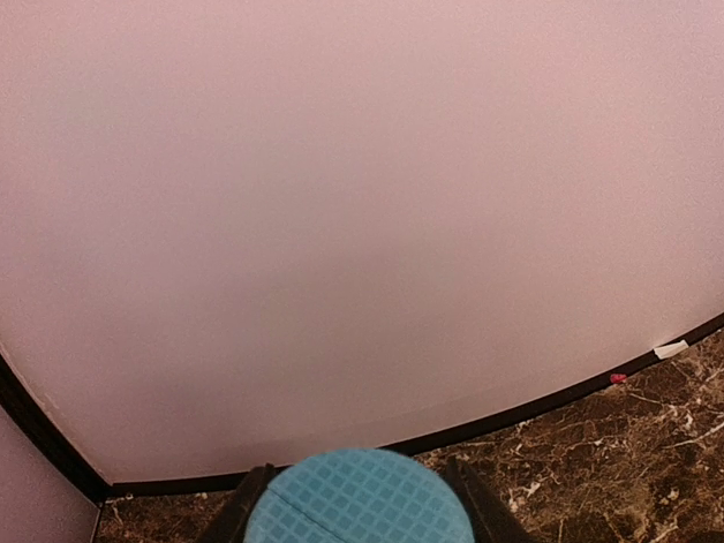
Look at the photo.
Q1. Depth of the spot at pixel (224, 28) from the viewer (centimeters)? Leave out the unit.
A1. 23.3

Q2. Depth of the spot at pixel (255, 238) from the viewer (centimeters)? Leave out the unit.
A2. 30.9

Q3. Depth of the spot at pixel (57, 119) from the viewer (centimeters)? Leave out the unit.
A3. 23.4

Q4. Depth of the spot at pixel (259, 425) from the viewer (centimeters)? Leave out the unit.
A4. 40.1

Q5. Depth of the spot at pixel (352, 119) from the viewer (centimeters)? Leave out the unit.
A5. 27.9

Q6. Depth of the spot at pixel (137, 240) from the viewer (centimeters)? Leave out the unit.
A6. 29.2

